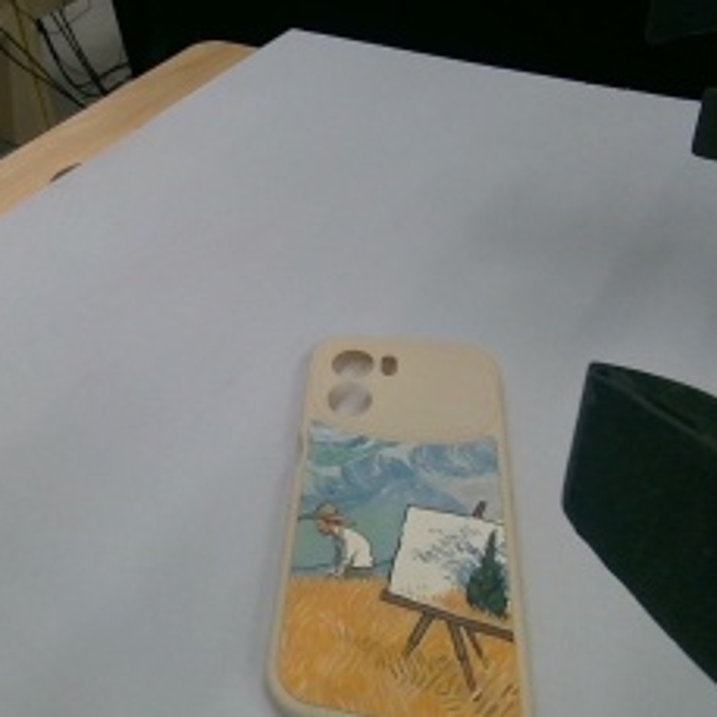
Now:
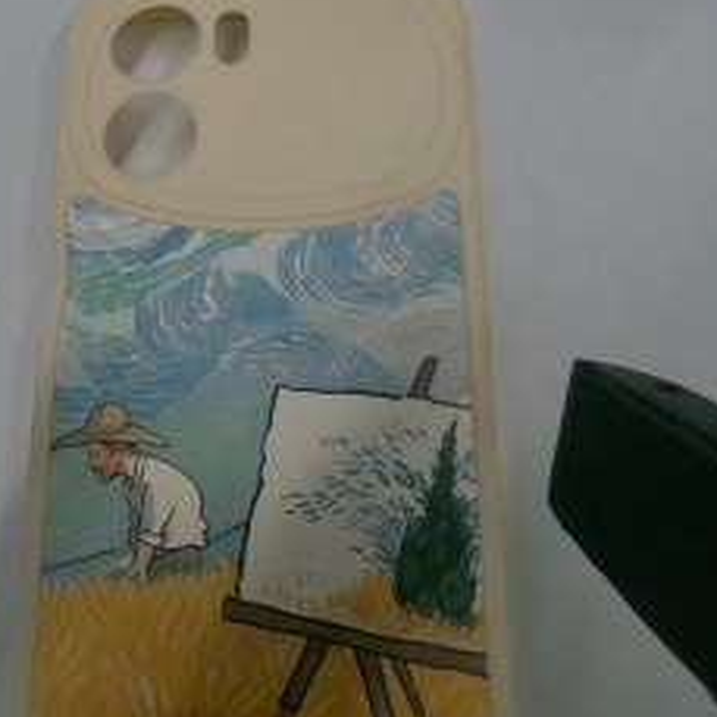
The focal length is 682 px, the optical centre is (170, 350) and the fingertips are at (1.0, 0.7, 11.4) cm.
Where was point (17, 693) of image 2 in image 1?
[276, 622]
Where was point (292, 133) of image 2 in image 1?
[417, 405]
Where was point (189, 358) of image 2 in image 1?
[366, 489]
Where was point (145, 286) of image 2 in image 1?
[346, 458]
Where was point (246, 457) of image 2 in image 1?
[393, 532]
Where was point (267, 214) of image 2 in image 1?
[405, 435]
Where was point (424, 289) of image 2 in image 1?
[479, 474]
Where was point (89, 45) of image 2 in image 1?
[321, 362]
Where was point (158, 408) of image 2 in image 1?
[351, 508]
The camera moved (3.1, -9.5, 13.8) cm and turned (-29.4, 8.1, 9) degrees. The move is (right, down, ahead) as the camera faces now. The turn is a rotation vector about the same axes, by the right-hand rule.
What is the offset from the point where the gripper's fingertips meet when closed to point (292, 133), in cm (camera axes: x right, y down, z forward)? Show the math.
Match in image 1: (417, 405)
Lens distortion: small
With the camera's turn undone = (417, 405) rotated by (29.4, -8.1, -9) degrees = (308, 5)
Disparity in y = 5 - 133 = -128 px
Pixels from centre = 5 - 350 = -345 px
Depth = (focal length · move down - pixels from centre · move ahead) / disparity = (682 · (-9.5) - (-345) · 13.8) / (-128) = (-6479 - (-4761)) / (-128) = -1718 / (-128) = 13.4 cm
Right of the camera = (x - centre x) · depth / focal length = (292 - 170) · 13.4 / 682 = 2.4 cm
Down from the camera = (y - centre y) · depth / focal length = (133 - 350) · 13.4 / 682 = -4.3 cm
Offset = (right, down, depth) - fingertips = (2.4, -4.3, 13.4) - (1.0, 0.7, 11.4) = (1.4, -5.0, 2.0) cm
Between the fingers? no
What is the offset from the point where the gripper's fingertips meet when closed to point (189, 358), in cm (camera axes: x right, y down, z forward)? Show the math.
Match in image 1: (366, 489)
Lens distortion: small
With the camera's turn undone = (366, 489) rotated by (29.4, -8.1, -9) degrees = (260, 106)
Disparity in y = 106 - 358 = -252 px
Pixels from centre = 106 - 350 = -244 px
Depth = (focal length · move down - pixels from centre · move ahead) / disparity = (682 · (-9.5) - (-244) · 13.8) / (-252) = (-6479 - (-3367.2)) / (-252) = -3111.8 / (-252) = 12.3 cm
Right of the camera = (x - centre x) · depth / focal length = (189 - 170) · 12.3 / 682 = 0.3 cm
Down from the camera = (y - centre y) · depth / focal length = (358 - 350) · 12.3 / 682 = 0.1 cm
Offset = (right, down, depth) - fingertips = (0.3, 0.1, 12.3) - (1.0, 0.7, 11.4) = (-0.7, -0.6, 0.9) cm
Between the fingers? maybe
